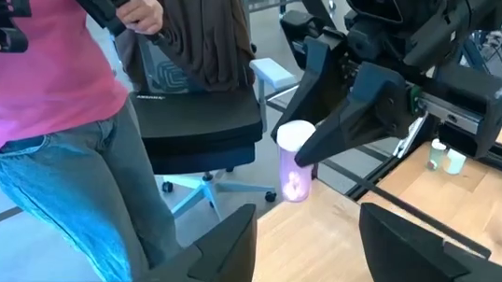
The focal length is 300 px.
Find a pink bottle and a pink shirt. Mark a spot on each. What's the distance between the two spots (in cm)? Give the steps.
Pink bottle: at (298, 130), depth ≈ 20.7 cm
Pink shirt: at (55, 90), depth ≈ 62.7 cm
Difference in the image plane ≈ 51.2 cm
Depth difference = 62.7 - 20.7 = 42.0 cm
Total distance = √(difference in the image plane² + depth difference²) = √(51.2² + 42.0²) = 66.2 cm
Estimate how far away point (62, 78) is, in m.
0.63
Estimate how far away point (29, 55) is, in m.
0.57
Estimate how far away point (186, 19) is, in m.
1.22
